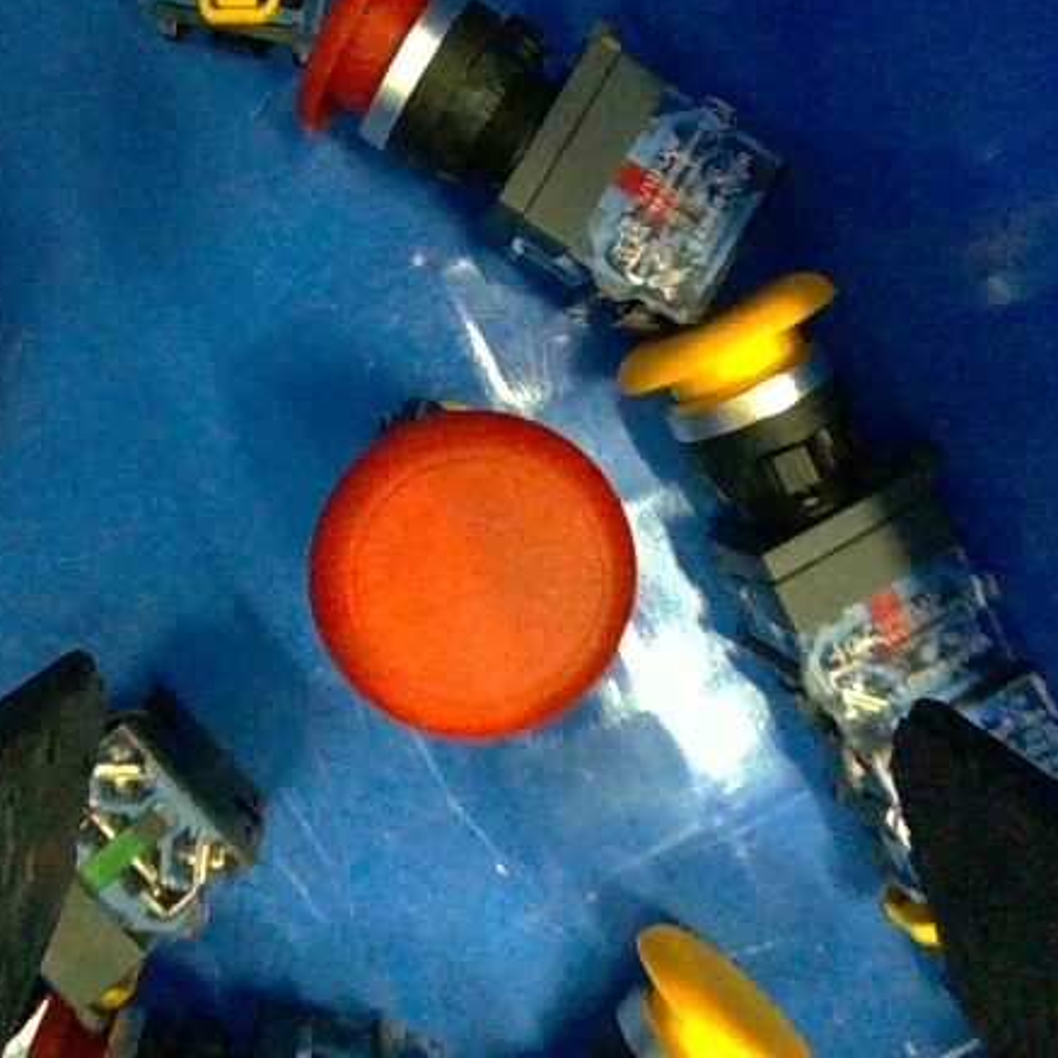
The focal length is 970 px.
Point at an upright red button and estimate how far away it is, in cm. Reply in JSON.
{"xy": [472, 568], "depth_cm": 10.5}
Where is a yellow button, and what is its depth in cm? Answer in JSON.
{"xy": [737, 353], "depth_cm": 14.7}
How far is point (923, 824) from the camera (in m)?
0.094
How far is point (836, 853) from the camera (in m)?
0.184
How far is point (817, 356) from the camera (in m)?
0.151
